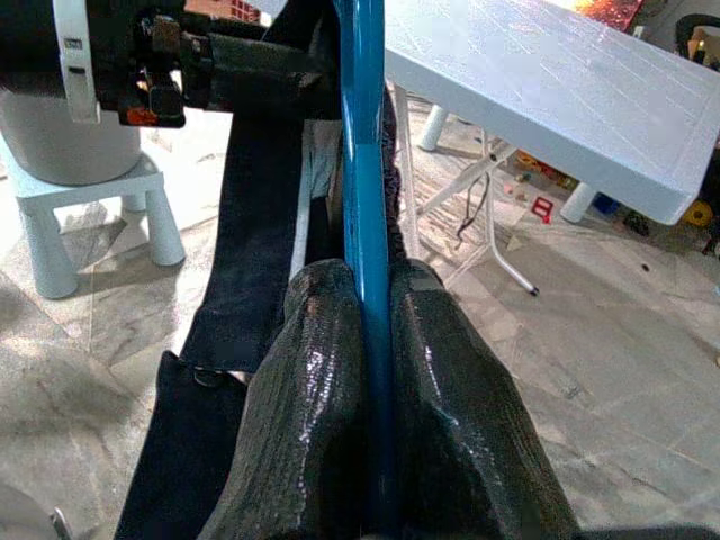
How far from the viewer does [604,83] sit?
741 millimetres

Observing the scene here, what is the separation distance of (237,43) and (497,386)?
163 millimetres

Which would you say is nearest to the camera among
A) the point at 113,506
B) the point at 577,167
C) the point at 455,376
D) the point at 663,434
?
the point at 455,376

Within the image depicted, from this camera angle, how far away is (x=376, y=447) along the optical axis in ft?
0.229

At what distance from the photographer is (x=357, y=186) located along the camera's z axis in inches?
3.78

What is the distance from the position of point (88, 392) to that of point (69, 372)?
66 millimetres

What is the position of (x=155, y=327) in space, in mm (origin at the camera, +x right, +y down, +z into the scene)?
(-476, 151, 1073)

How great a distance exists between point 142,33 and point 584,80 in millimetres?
744

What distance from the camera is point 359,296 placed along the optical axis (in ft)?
0.266

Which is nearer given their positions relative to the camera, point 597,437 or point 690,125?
point 690,125

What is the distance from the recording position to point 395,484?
6.9 cm

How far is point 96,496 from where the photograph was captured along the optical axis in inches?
32.64

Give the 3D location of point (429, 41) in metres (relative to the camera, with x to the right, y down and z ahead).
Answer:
(0.109, -0.342, 0.701)

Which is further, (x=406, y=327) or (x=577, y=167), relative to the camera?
(x=577, y=167)

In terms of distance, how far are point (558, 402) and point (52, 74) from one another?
4.015ft

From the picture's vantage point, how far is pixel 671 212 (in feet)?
1.686

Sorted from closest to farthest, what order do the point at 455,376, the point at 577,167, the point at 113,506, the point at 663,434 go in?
the point at 455,376
the point at 577,167
the point at 113,506
the point at 663,434

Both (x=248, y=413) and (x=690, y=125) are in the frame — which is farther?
(x=690, y=125)

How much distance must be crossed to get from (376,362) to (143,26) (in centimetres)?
16.2

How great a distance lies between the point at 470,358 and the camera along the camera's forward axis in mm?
64

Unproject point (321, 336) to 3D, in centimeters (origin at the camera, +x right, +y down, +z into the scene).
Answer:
(-0.5, 1.1, 6.7)

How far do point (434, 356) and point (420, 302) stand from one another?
1.2 cm

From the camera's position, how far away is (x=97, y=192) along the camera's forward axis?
0.983 m
